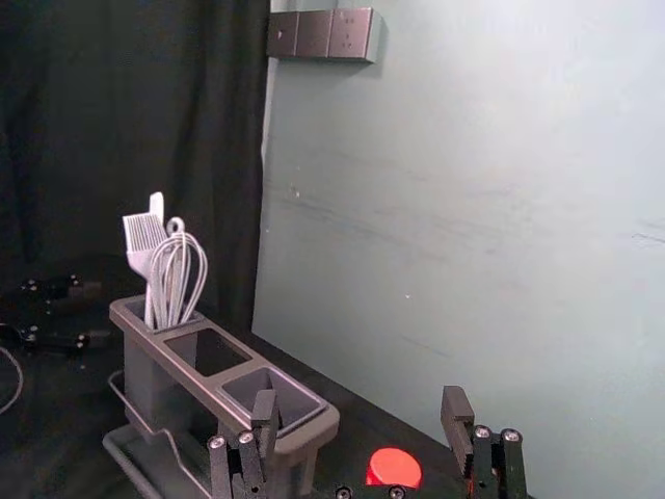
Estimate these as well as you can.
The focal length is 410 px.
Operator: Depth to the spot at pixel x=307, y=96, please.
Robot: The distance from the camera to the spot at pixel x=307, y=96 is 0.903 metres.
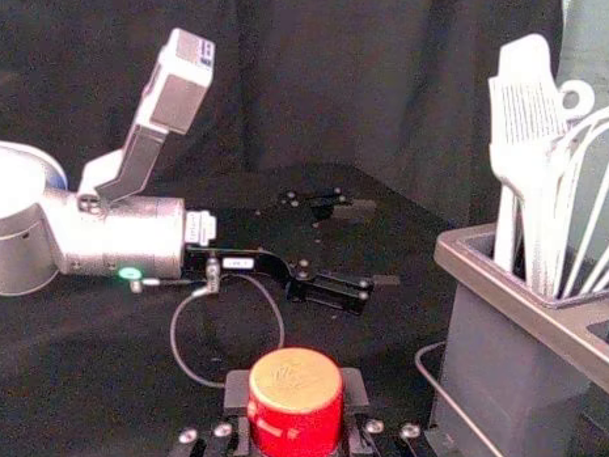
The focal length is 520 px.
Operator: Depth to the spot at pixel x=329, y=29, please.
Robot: The distance from the camera to the spot at pixel x=329, y=29 is 0.748 metres.
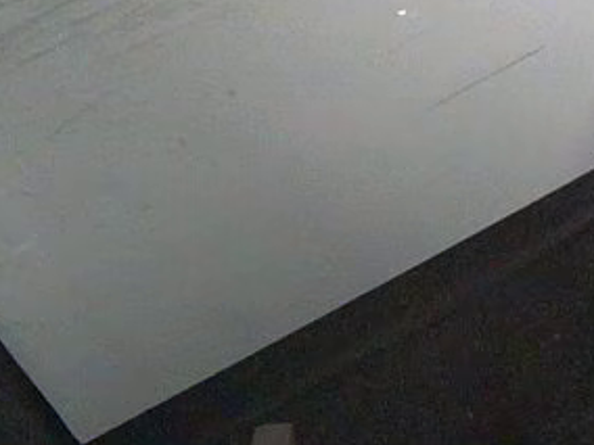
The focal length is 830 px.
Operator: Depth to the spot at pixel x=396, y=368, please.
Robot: The distance from the camera to the spot at pixel x=396, y=368 is 0.395 metres.
